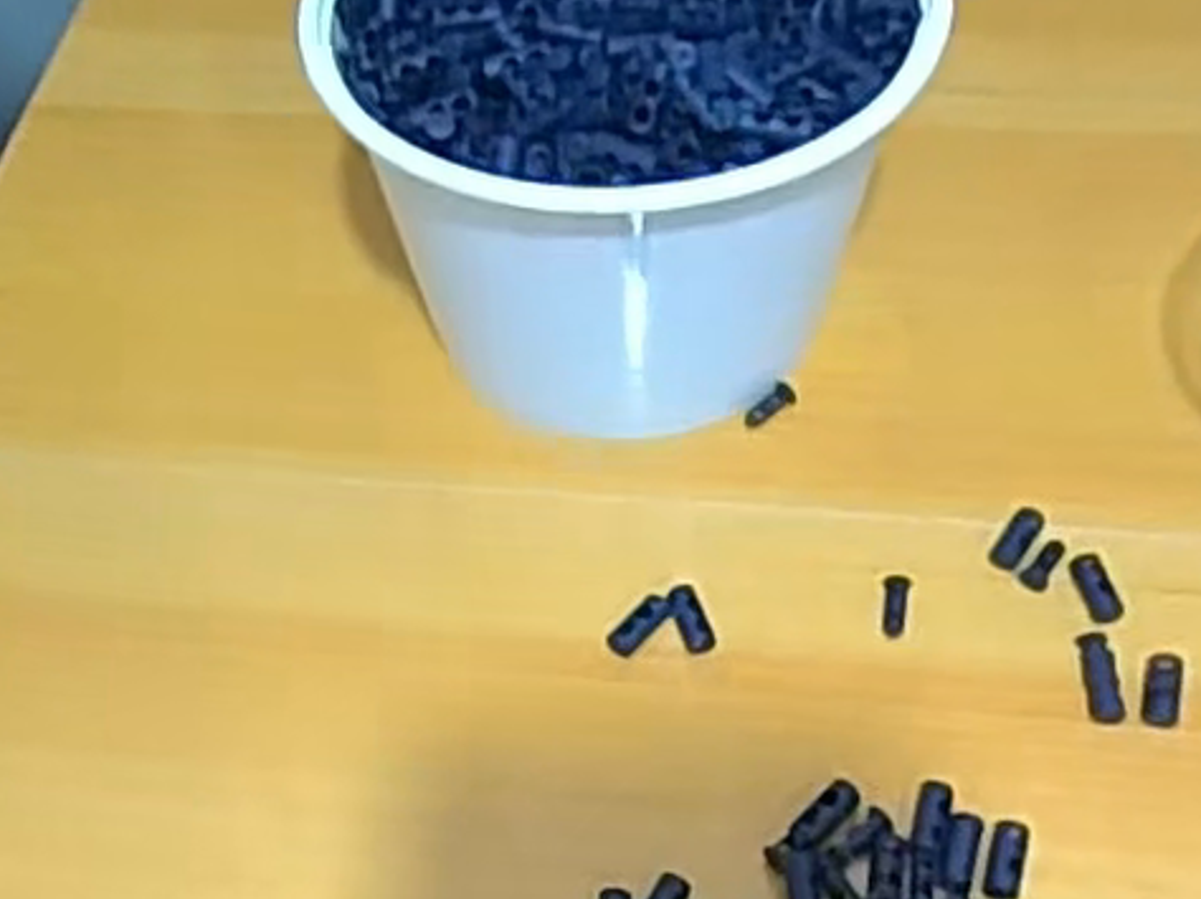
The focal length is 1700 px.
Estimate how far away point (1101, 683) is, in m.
0.423
